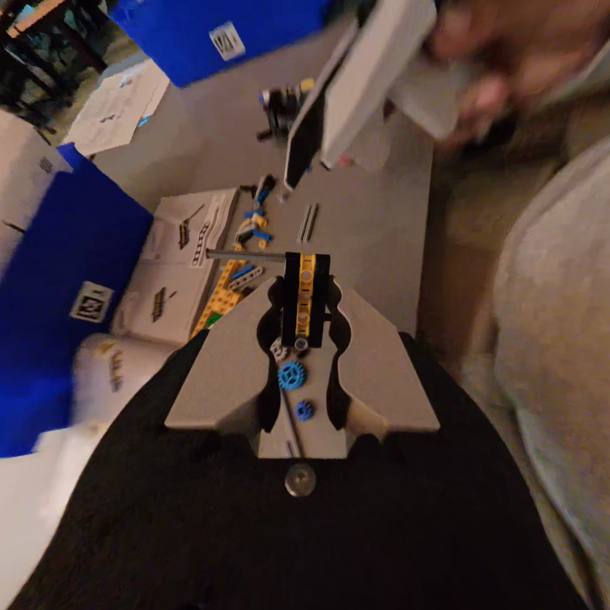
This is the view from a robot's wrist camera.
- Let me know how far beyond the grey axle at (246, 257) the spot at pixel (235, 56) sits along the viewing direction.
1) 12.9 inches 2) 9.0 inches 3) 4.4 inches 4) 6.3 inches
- 2
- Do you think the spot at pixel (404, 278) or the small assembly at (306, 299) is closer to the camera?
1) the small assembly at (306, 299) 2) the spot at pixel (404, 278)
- 1
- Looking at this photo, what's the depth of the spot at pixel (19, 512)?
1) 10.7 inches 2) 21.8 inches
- 1
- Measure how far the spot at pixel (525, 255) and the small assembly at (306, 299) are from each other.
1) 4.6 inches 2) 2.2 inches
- 1
